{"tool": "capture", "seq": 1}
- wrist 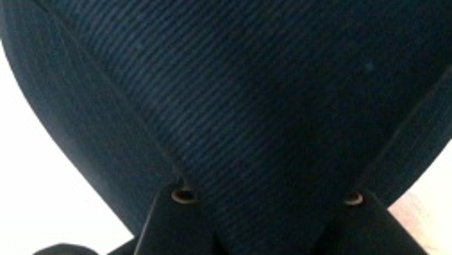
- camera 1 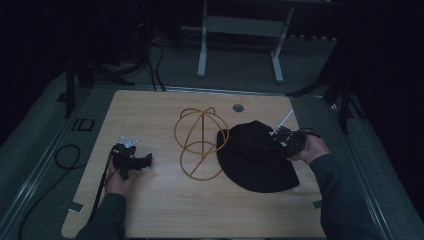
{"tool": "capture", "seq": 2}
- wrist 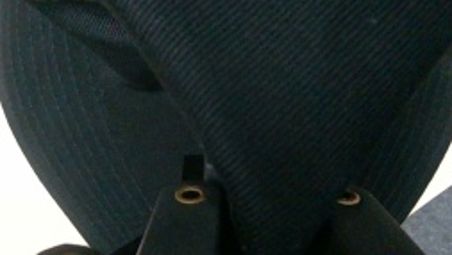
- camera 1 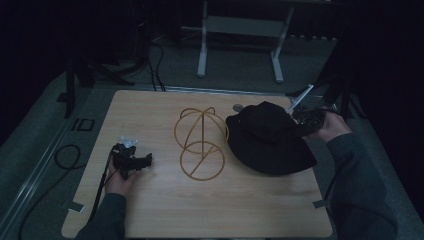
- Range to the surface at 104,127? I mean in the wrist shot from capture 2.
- 17.0 cm
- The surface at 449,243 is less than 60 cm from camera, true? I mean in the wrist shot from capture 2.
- no
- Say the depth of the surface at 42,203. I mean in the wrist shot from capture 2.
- 26.9 cm
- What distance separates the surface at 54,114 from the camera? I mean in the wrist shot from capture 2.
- 16.9 cm
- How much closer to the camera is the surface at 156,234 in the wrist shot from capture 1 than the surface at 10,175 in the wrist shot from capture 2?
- 19.6 cm
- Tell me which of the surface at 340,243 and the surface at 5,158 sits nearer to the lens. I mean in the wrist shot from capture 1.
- the surface at 340,243
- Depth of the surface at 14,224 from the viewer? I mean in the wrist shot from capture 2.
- 26.7 cm
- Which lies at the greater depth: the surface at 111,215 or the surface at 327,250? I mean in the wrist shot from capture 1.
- the surface at 111,215
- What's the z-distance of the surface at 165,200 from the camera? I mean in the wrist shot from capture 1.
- 8.0 cm
